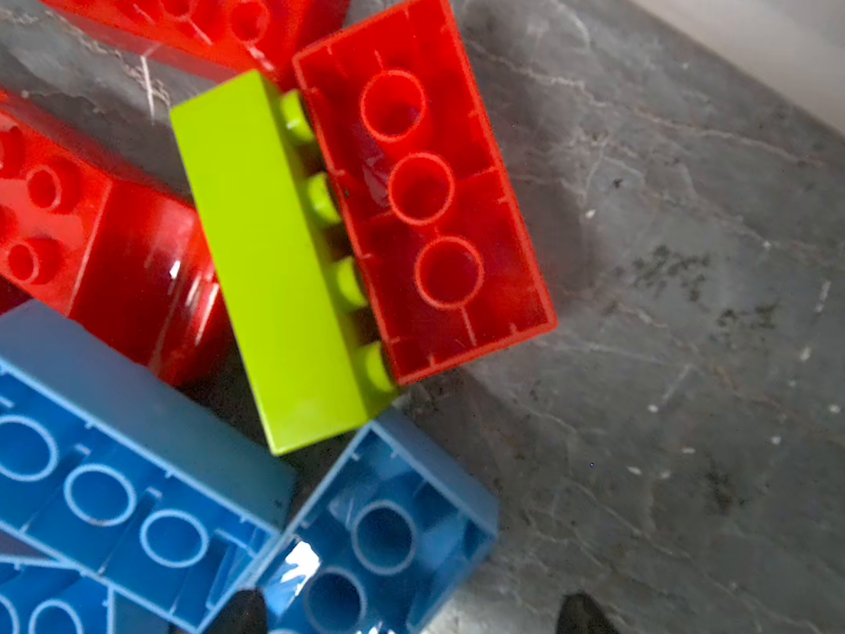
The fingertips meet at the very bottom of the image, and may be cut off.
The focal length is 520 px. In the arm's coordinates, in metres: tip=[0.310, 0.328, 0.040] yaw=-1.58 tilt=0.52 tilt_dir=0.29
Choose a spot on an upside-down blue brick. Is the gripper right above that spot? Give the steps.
Upside-down blue brick: pixel (377, 563)
Going straight down, the gripper lands at: (415, 590)
Error right in the picture ≈ -0.007 m
Error up in the picture ≈ 0.006 m
Picture right, in the arm's axes = (cos(yaw), sin(yaw)) = (cos(-1.58), sin(-1.58)) = (-0.009, -1.000)
Picture up, in the arm's axes = (-sin(yaw), cos(yaw)) = (1.000, -0.009)
Move = error right × picture right + error up × picture up = -0.007 × (-0.009, -1.000) + 0.006 × (1.000, -0.009) = (0.006, 0.007) m
New position = tip + move = (0.310, 0.328) + (0.006, 0.007) = (0.316, 0.335) m
Distance to move = √(0.006² + 0.007²) = 0.009 m
Lined up (within 0.02 m)? 0.009 < 0.02, so yes
